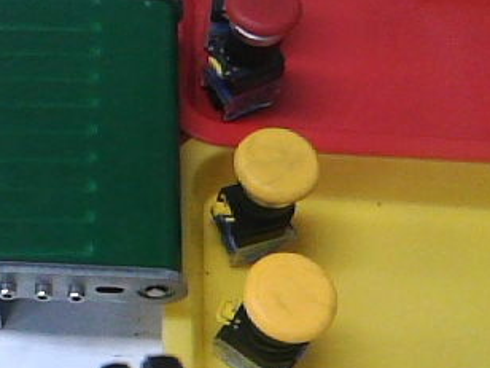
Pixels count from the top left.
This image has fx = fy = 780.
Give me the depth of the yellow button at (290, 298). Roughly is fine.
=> From the viewpoint of this photo, the yellow button at (290, 298) is 31 centimetres away.
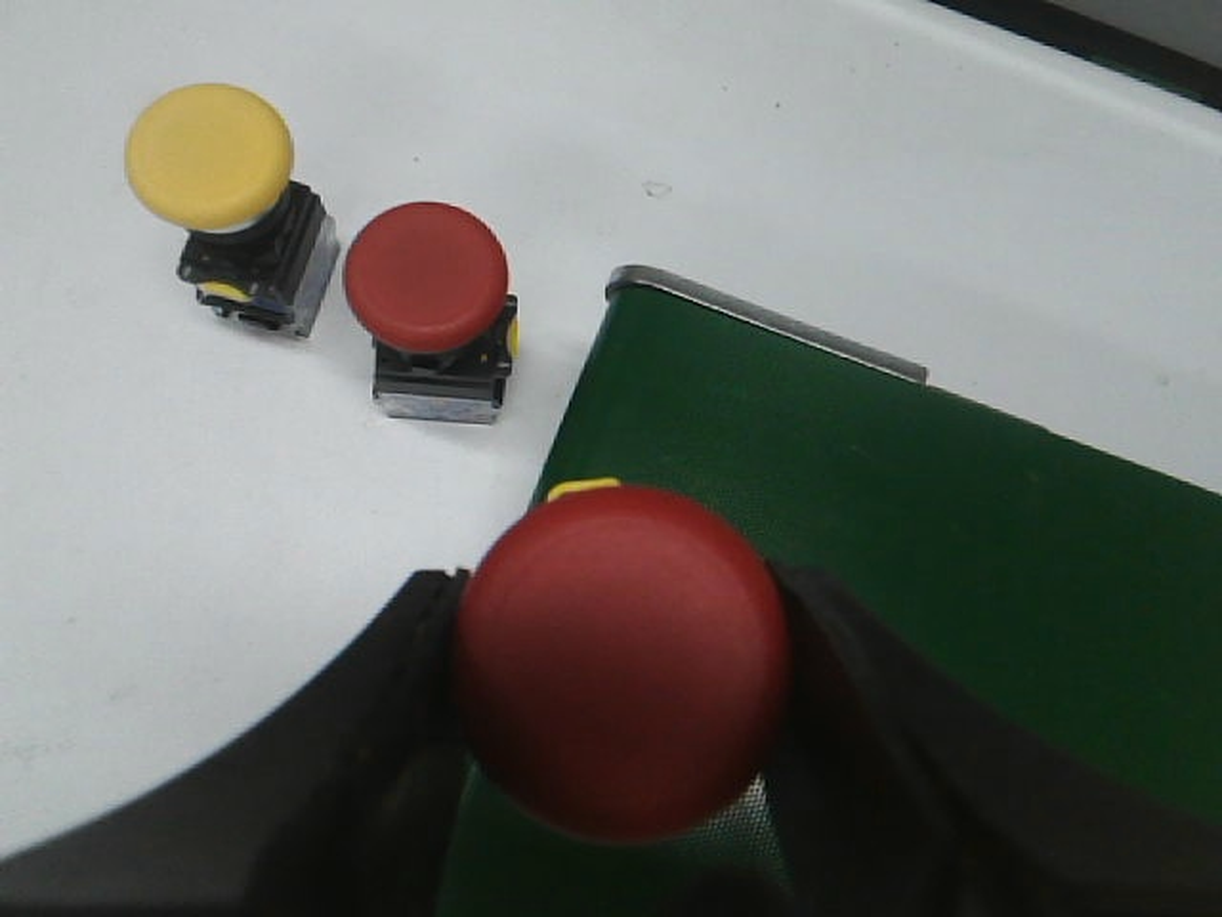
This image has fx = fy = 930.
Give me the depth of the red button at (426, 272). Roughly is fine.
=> From the viewpoint of this photo, the red button at (426, 272) is 22 centimetres away.
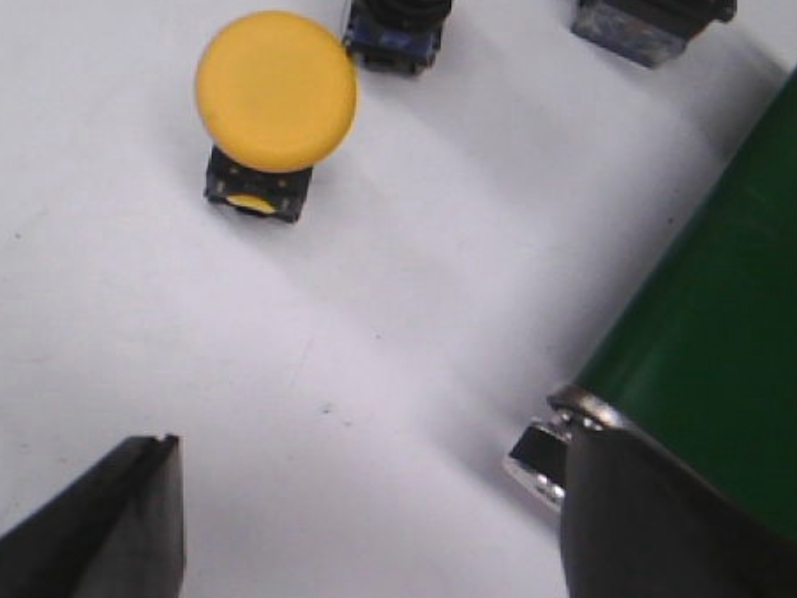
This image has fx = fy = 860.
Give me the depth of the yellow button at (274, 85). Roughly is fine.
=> From the viewpoint of this photo, the yellow button at (274, 85) is 20 centimetres away.
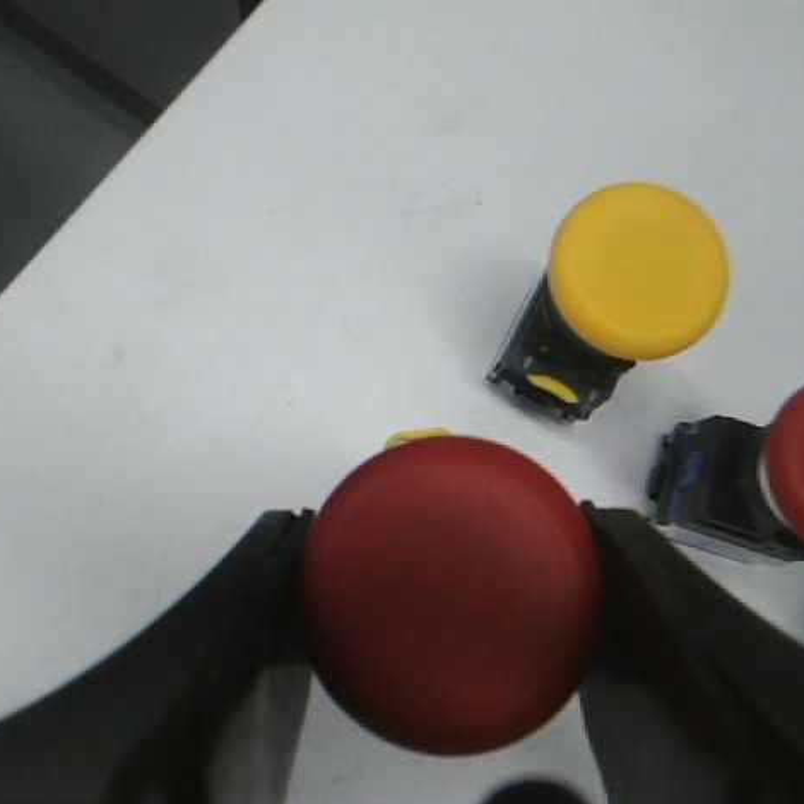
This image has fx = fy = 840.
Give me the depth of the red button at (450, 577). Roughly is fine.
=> From the viewpoint of this photo, the red button at (450, 577) is 10 centimetres away.
